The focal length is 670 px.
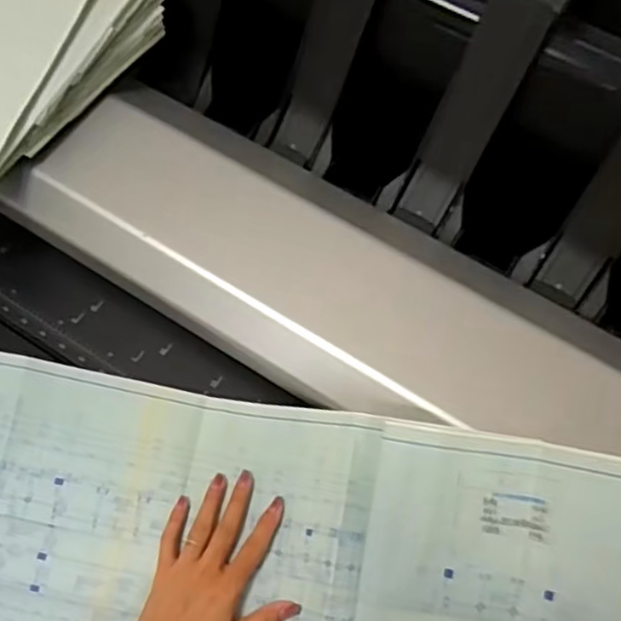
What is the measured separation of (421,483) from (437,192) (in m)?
0.32

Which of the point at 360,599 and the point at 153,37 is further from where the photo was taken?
the point at 153,37

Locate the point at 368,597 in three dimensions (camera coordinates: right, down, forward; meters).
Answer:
(0.048, 0.235, 0.519)

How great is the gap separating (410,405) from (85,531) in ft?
1.01

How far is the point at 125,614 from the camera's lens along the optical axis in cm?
54.2

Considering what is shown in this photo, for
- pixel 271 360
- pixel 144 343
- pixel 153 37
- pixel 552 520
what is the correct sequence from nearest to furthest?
1. pixel 552 520
2. pixel 271 360
3. pixel 144 343
4. pixel 153 37

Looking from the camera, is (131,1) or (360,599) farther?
(131,1)

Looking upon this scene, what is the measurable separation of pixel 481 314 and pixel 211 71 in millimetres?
412

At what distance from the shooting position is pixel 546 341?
22.48 inches

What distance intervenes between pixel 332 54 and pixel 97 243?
0.30m

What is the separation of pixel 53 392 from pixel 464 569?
400 millimetres

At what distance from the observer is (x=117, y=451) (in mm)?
598

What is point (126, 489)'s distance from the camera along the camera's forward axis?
1.906 feet

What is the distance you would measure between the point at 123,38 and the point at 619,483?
58.7 centimetres

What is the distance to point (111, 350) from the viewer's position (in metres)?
0.65

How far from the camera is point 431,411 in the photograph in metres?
0.56

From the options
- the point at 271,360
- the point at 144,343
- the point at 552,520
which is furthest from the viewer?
the point at 144,343

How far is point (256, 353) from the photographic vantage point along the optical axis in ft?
1.94

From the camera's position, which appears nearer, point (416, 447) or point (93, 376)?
point (416, 447)

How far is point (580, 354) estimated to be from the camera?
0.56 meters

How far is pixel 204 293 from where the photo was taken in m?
0.60

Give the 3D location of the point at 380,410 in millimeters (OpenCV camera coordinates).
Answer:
(57, 86, 560)

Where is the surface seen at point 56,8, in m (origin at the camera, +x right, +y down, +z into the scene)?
(-0.239, -0.274, 0.664)
